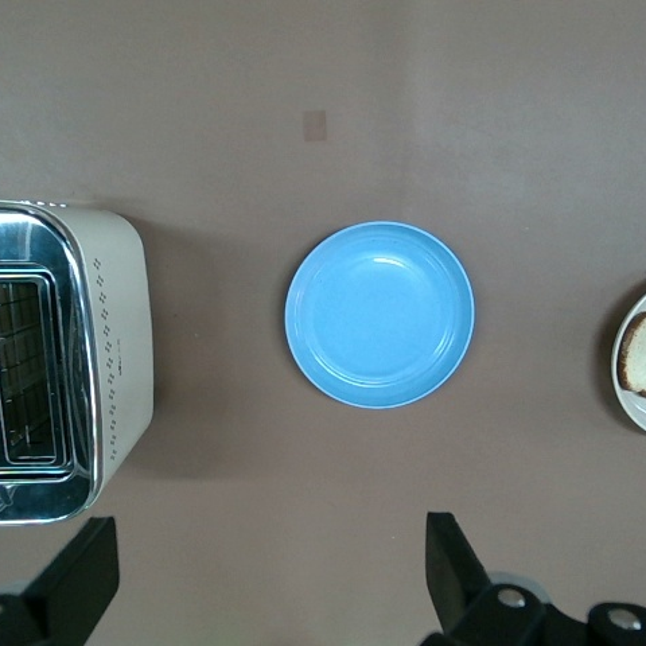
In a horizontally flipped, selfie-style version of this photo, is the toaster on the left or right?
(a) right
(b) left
(a) right
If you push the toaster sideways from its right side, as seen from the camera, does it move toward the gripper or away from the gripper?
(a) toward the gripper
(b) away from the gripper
(b) away from the gripper
